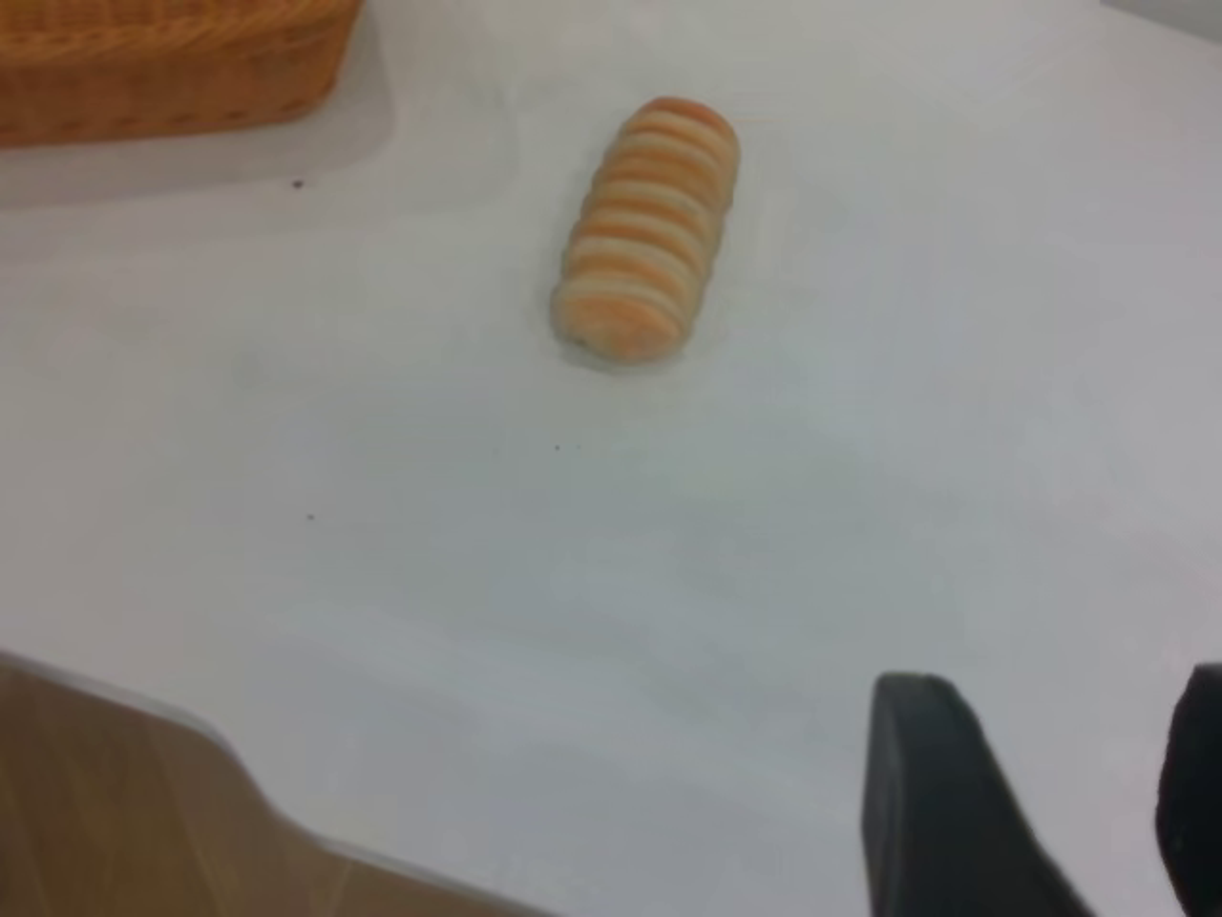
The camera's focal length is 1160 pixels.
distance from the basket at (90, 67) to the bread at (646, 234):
23.4 cm
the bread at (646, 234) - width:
6.3 cm
